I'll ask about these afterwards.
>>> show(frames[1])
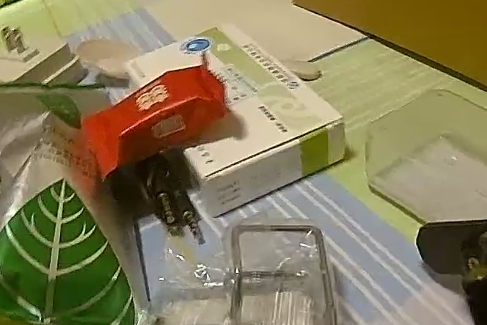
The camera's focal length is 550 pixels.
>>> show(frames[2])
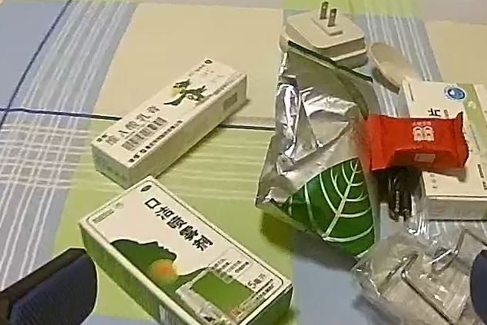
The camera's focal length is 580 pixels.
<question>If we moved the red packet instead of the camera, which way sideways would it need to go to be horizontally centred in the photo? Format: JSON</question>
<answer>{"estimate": "left"}</answer>
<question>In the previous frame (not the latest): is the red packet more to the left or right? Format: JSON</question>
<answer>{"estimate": "left"}</answer>
